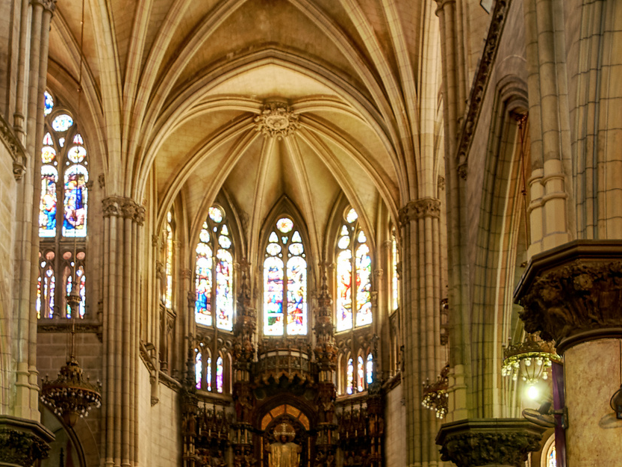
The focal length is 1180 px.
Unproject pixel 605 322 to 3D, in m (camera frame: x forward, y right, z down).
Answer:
(10.89, 2.75, 0.83)

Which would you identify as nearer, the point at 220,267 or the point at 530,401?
the point at 530,401

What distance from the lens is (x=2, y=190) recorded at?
1899 centimetres

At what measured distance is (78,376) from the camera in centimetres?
2377

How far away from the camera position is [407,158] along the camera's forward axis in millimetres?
30573

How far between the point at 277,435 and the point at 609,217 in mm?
26531

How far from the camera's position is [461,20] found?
69.5ft

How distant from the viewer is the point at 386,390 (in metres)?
35.1

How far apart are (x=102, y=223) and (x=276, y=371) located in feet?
28.0

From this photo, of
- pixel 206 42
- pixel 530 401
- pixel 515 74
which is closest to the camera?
pixel 515 74

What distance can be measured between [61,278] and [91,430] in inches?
172

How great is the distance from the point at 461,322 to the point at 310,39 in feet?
48.9

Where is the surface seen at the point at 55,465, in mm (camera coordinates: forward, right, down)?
(30472, -6598, 5985)

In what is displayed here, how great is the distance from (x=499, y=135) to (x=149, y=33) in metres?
15.6

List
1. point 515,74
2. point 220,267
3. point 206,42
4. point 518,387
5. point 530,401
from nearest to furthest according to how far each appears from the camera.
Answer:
point 515,74
point 518,387
point 530,401
point 206,42
point 220,267

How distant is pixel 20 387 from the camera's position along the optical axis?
60.8ft

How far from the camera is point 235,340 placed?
1490 inches

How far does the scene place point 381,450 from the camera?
34.9 meters

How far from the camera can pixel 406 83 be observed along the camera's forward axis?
30.2 metres

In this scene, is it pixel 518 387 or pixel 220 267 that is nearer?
pixel 518 387

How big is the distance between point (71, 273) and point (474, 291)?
15230mm

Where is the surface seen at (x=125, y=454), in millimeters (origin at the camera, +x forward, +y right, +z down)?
(28044, -4429, 5268)
